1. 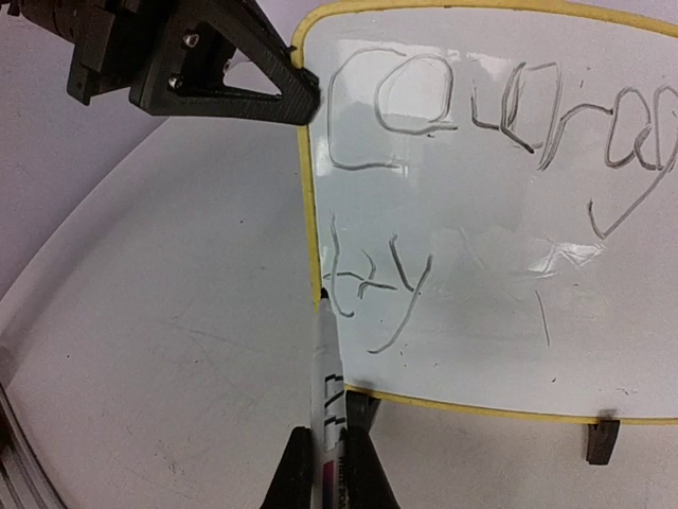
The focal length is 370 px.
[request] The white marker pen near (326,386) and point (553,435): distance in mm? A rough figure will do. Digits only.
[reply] 183
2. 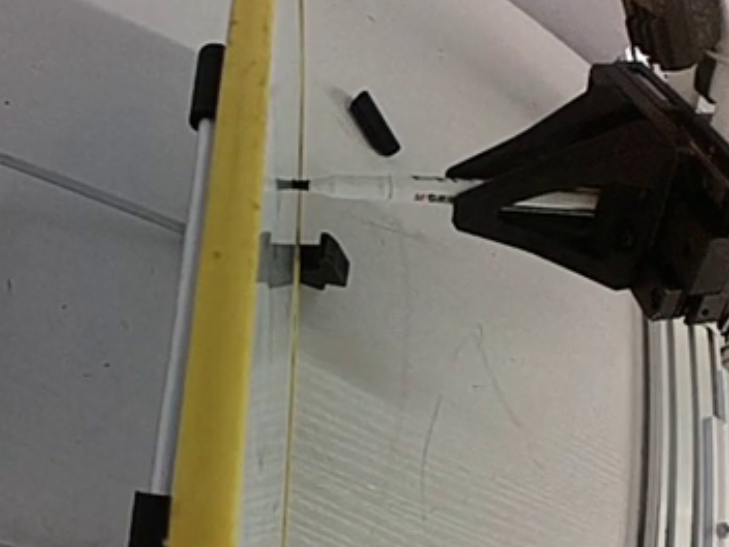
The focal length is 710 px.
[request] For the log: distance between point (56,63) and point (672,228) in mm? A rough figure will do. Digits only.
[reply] 290
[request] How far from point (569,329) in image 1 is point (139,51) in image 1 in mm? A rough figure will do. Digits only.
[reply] 240
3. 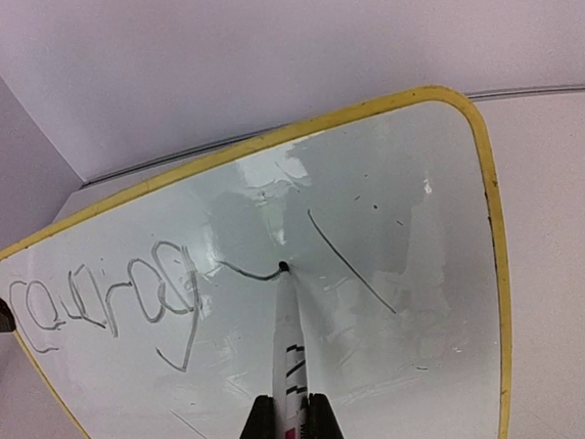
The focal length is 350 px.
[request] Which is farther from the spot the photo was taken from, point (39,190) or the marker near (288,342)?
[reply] point (39,190)
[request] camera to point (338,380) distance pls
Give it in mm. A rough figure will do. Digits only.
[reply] 157
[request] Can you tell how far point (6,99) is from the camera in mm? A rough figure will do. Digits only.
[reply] 594
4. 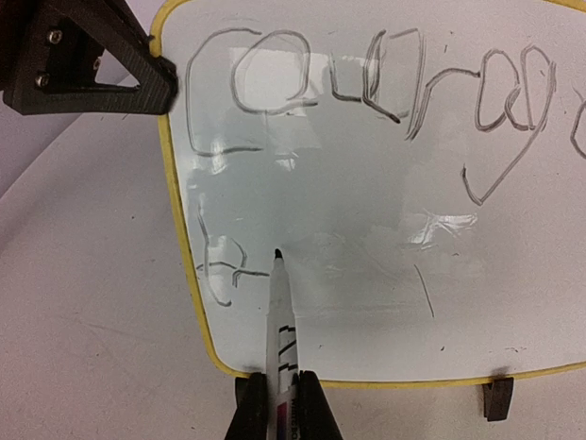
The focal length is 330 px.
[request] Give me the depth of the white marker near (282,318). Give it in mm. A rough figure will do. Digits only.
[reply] 107
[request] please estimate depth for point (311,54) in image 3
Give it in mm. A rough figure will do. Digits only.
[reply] 488
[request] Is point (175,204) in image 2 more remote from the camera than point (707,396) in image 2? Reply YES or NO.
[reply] NO
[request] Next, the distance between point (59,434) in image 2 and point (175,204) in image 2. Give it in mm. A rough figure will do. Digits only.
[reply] 124
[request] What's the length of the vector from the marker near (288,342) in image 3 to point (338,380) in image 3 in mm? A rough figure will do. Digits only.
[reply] 66
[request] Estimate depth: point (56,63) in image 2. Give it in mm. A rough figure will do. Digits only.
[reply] 317
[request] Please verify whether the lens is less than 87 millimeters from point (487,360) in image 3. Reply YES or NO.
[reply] NO
